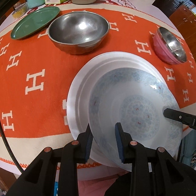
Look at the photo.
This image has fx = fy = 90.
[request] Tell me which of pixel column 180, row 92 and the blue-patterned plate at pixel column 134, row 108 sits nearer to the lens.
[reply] The blue-patterned plate at pixel column 134, row 108.
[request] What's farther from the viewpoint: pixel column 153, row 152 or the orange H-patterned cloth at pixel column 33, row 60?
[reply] The orange H-patterned cloth at pixel column 33, row 60.
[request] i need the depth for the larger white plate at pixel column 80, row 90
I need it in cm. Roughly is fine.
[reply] About 15 cm.
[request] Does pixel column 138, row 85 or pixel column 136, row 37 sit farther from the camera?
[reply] Pixel column 136, row 37.
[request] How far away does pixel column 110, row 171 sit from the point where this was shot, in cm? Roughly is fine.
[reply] About 15 cm.
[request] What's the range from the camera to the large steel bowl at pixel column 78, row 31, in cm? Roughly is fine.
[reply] About 15 cm.
